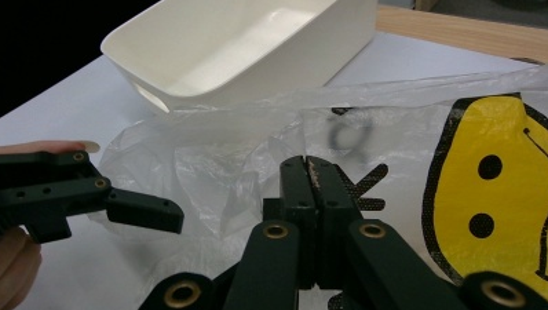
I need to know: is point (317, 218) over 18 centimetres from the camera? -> No
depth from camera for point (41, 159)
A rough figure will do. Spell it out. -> Seventeen centimetres
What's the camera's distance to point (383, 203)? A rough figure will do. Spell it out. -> Fourteen centimetres
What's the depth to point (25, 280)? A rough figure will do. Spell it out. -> Eighteen centimetres
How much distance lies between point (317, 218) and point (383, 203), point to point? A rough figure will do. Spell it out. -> Eight centimetres
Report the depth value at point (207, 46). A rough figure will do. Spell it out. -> Forty-one centimetres
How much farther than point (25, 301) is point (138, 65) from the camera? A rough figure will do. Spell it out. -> Ten centimetres
